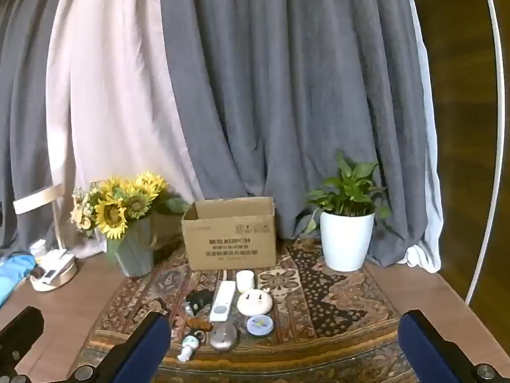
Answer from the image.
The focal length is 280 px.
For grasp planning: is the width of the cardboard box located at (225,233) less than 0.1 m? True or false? false
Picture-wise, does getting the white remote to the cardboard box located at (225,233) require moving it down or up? up
